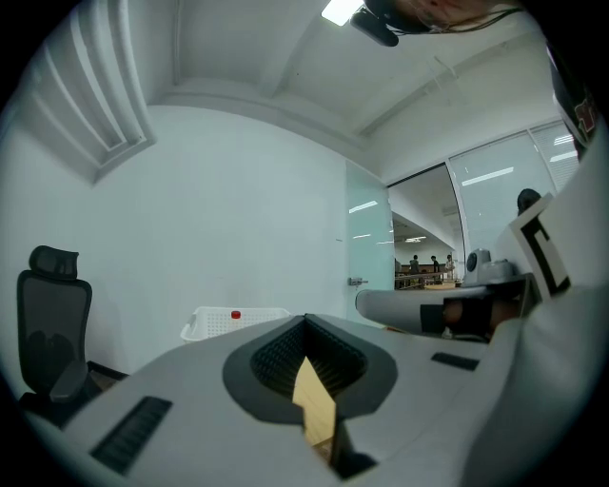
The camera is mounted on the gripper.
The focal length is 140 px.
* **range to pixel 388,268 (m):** 1.71
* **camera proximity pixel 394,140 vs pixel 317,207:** pixel 317,207
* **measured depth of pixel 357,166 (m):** 1.61
